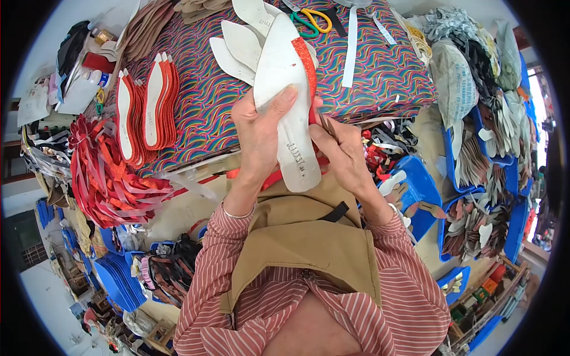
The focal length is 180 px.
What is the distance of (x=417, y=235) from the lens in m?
0.95

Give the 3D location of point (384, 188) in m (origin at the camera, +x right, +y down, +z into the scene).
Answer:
(0.622, 0.082, 0.994)

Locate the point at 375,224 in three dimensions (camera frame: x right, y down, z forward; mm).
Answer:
(173, 92, 301)

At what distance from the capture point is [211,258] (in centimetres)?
27.4

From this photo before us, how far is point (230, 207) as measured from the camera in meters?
0.28

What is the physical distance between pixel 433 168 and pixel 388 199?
52.6 centimetres

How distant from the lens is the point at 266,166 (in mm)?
221

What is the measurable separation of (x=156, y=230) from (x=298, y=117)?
1696mm

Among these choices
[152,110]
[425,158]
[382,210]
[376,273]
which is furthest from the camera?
[425,158]

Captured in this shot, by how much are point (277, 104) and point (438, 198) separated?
49.40 inches

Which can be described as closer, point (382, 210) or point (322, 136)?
point (322, 136)

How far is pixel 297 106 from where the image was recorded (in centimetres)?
21.6

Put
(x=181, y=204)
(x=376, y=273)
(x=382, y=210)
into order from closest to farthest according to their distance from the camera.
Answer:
(x=376, y=273), (x=382, y=210), (x=181, y=204)

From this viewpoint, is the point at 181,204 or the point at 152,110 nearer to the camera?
the point at 152,110

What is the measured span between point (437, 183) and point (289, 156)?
1.38m

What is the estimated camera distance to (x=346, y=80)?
357 mm

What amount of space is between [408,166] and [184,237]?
1487mm

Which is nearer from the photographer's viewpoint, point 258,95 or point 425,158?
point 258,95

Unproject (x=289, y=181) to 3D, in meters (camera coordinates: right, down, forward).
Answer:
(0.010, 0.009, 0.277)

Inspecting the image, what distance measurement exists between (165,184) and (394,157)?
1.12 meters

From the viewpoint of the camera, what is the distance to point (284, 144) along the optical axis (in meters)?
0.24

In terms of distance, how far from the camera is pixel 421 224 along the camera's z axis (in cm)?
96.8

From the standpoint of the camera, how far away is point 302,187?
0.29 meters
